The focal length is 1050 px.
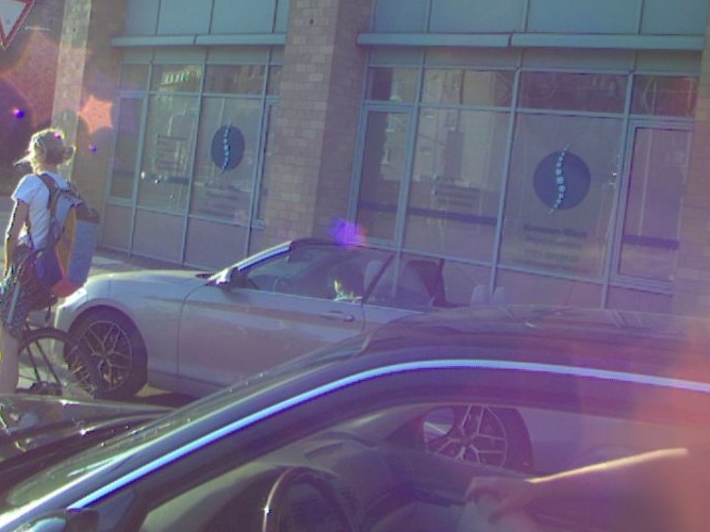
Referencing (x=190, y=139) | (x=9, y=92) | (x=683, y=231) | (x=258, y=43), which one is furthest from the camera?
(x=9, y=92)

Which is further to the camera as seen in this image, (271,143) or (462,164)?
(271,143)

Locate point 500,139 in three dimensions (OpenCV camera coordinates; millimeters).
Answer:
(1813, -1558, 13913)

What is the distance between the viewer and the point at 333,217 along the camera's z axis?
582 inches

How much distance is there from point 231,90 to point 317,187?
579cm

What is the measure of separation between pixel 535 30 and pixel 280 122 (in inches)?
142

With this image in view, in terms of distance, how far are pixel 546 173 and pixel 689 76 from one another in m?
1.93

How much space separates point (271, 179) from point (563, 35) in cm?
431

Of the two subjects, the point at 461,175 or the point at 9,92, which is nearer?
the point at 461,175

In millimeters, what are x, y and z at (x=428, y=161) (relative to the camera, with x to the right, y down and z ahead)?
(954, -1374, 14548)

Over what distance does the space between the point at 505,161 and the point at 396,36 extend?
7.41 ft

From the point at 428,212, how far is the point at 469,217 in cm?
60

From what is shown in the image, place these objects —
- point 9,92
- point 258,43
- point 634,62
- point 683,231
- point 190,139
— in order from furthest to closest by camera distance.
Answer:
point 9,92, point 190,139, point 258,43, point 634,62, point 683,231

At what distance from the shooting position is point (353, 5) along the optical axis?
47.6 ft

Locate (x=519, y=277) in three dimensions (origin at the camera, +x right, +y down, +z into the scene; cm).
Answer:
(199, 12, 1372)

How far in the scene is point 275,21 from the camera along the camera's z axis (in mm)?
15899

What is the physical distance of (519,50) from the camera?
44.9ft

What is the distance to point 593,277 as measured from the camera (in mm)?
13315

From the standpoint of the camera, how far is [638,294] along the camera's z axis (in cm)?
1304

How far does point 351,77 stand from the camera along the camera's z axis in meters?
14.7

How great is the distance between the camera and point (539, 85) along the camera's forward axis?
50.3 ft

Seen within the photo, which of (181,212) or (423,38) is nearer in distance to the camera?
(423,38)

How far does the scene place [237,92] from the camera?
19602mm
